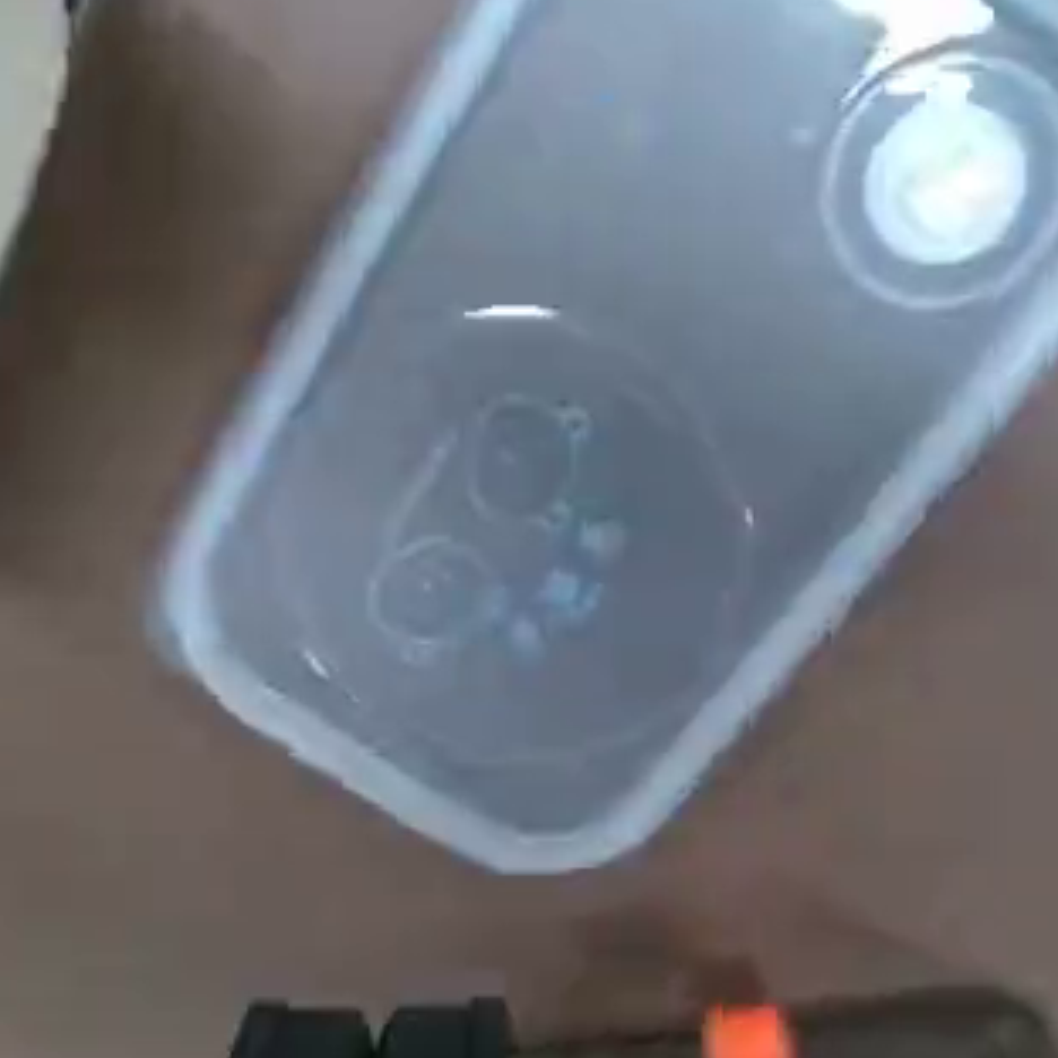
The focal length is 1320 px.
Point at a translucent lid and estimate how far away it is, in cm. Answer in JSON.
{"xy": [771, 161], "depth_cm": 22.1}
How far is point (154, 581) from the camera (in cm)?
26.9
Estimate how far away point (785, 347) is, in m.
0.23
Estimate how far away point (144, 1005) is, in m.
0.32
